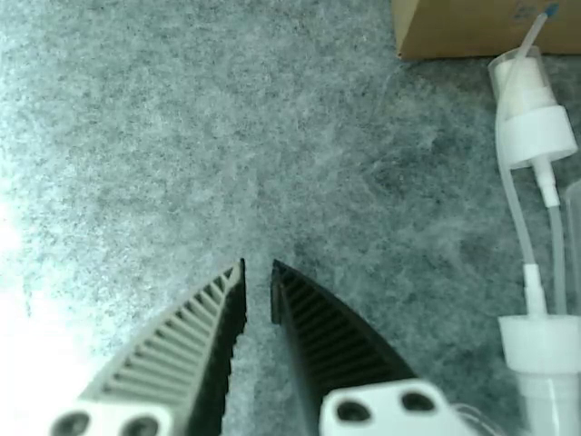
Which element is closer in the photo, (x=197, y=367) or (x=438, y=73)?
(x=197, y=367)

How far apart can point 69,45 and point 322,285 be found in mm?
159

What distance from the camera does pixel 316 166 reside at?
0.169 meters

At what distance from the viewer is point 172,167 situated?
17.3cm

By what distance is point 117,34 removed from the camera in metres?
0.188

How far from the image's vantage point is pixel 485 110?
170 mm

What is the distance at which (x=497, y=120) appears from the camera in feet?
0.524

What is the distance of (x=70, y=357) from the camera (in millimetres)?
160

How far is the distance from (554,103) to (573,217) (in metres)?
0.044

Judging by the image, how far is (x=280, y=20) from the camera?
0.604 feet

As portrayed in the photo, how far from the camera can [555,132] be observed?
14.4 cm

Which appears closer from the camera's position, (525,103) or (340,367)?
(340,367)

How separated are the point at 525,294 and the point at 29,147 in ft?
0.693

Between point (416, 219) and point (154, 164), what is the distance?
0.110 m

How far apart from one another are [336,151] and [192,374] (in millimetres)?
111

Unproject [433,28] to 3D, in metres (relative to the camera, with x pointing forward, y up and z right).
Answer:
(0.162, 0.076, 0.057)

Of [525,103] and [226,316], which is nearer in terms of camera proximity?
[226,316]

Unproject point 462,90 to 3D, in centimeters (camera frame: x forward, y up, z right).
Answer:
(17.2, 5.5, 7.2)

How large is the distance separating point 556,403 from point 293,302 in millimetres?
83

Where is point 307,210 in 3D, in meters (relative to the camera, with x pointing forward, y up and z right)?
(0.166, 0.004, 0.007)

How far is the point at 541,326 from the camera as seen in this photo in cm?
12.0
